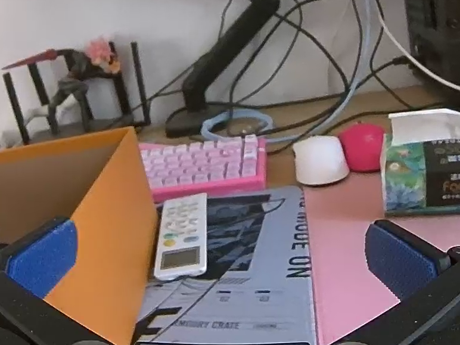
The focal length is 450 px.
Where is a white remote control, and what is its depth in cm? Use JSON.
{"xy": [182, 234], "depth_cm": 41.9}
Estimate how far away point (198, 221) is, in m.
0.433
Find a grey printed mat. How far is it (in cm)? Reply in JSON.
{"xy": [257, 264], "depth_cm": 37.8}
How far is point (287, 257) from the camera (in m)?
0.380
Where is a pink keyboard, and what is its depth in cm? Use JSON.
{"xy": [202, 162], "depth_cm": 57.1}
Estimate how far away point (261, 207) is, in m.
0.476
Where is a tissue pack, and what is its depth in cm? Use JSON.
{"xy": [448, 170], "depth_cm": 36.1}
